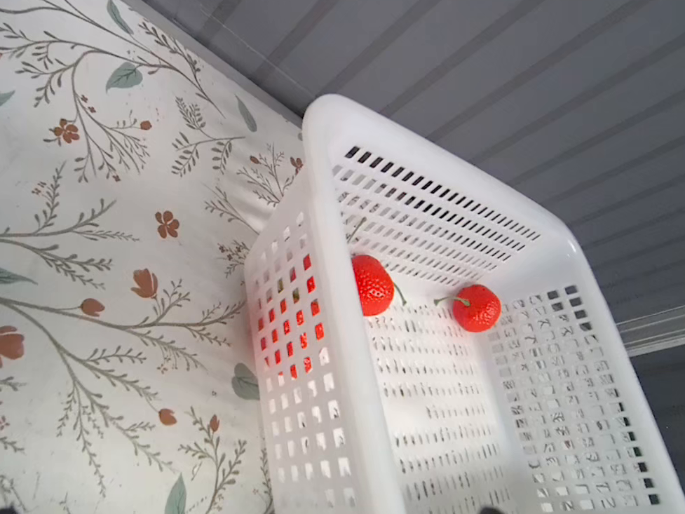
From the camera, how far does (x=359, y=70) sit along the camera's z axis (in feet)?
1.357

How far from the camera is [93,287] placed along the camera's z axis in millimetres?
209

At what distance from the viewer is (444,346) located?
0.429 metres

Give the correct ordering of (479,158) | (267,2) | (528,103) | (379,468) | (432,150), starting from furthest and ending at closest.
(479,158) > (528,103) > (267,2) > (432,150) > (379,468)

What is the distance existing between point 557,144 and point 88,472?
48.3 cm

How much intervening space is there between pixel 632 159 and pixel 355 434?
1.572 feet

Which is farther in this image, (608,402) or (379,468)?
(608,402)

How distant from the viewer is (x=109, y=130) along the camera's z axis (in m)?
0.250

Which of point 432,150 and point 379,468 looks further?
point 432,150

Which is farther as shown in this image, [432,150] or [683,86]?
[683,86]

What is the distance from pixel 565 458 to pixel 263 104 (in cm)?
36.3

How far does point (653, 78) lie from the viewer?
1.486ft

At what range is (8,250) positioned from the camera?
0.184 metres

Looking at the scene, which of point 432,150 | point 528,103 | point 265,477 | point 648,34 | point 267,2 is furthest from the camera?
point 528,103

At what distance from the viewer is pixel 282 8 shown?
0.363m

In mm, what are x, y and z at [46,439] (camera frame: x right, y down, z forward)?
(-120, 70, 171)

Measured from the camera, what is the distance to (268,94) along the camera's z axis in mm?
414

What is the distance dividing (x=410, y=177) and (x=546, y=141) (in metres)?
0.262

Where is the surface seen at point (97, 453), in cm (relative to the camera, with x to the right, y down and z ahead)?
(-10.5, 7.9, 18.5)

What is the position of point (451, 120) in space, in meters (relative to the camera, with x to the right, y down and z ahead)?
(0.094, -0.118, 0.469)

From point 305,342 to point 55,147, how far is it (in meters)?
0.157

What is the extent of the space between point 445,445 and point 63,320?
294mm

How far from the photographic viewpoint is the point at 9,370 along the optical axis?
0.552 ft
